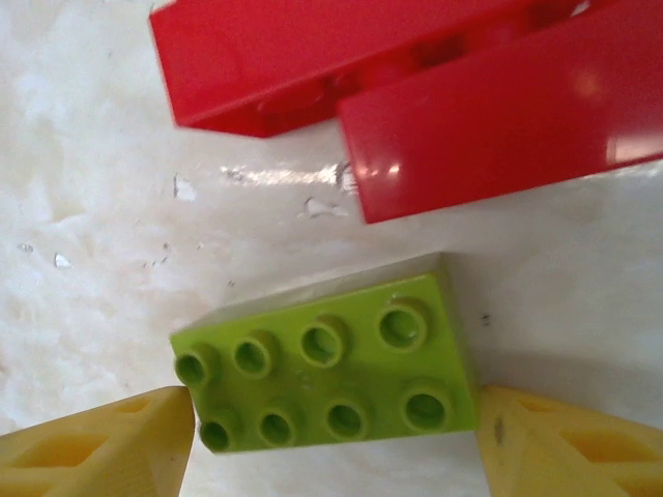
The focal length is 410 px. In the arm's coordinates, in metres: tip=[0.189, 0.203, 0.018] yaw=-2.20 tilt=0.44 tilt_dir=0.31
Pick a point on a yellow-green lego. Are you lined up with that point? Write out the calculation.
Yellow-green lego: pixel (365, 362)
Where the gripper would land: (334, 406)
Offset right in the image ≈ 0.010 m
Offset up in the image ≈ 0.016 m
Image right, in the arm's axes = (cos(yaw), sin(yaw)) = (cos(-2.20), sin(-2.20)) = (-0.589, -0.808)
Image up, in the arm's axes = (-sin(yaw), cos(yaw)) = (0.808, -0.589)
Move = offset right * image right + offset up * image up = 0.010 * (-0.589, -0.808) + 0.016 * (0.808, -0.589) = (0.007, -0.018) m
Target = tip + move = (0.189, 0.203) + (0.007, -0.018) = (0.196, 0.185) m
Length of the move = sqrt(0.007^2 + (-0.018)^2) = 0.019 m
Lined up (within 0.02 m)? 0.019 < 0.02, so yes
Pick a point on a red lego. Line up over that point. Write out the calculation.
Red lego: pixel (470, 100)
Where the gripper would land: (334, 406)
Offset right in the image ≈ 0.027 m
Offset up in the image ≈ 0.062 m
Image right, in the arm's axes = (cos(yaw), sin(yaw)) = (cos(-2.20), sin(-2.20)) = (-0.589, -0.808)
Image up, in the arm's axes = (-sin(yaw), cos(yaw)) = (0.808, -0.589)
Move = offset right * image right + offset up * image up = 0.027 * (-0.589, -0.808) + 0.062 * (0.808, -0.589) = (0.034, -0.058) m
Target = tip + move = (0.189, 0.203) + (0.034, -0.058) = (0.223, 0.145) m
Length of the move = sqrt(0.034^2 + (-0.058)^2) = 0.067 m
Lined up before the move (within 0.02 m)? 0.067 >= 0.02, so no
